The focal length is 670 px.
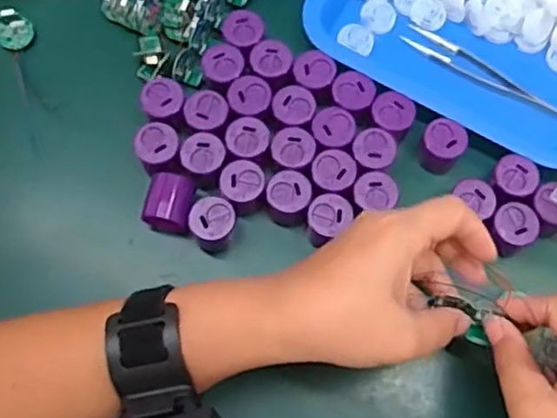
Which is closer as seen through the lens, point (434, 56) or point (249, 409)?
point (249, 409)

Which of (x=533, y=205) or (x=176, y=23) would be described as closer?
(x=533, y=205)

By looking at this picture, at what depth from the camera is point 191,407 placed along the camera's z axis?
330mm

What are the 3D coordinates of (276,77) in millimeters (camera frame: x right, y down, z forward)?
(-1, -88, 443)

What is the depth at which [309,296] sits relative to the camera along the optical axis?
1.059ft

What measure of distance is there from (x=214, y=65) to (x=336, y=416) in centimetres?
23.6

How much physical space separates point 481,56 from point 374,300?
243 mm

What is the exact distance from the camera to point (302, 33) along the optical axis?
459 mm

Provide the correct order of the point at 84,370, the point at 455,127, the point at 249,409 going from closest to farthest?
1. the point at 84,370
2. the point at 249,409
3. the point at 455,127

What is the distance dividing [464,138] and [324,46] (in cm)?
11.4

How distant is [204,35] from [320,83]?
9.2cm

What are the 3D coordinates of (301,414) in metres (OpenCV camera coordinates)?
(0.014, 0.120, 0.396)

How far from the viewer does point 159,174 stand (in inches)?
16.73

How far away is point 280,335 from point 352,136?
0.510 ft

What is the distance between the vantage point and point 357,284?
1.063 ft

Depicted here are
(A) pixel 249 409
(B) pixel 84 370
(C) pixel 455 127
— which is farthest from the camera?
(C) pixel 455 127

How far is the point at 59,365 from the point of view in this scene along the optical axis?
1.083 feet

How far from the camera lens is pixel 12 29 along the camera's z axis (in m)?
0.477

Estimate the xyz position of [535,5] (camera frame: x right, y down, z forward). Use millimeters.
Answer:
(188, -149, 471)

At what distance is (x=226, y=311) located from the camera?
1.083 ft

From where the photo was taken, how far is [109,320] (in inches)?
13.26

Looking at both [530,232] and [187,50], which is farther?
[187,50]

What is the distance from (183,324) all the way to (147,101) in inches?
6.66
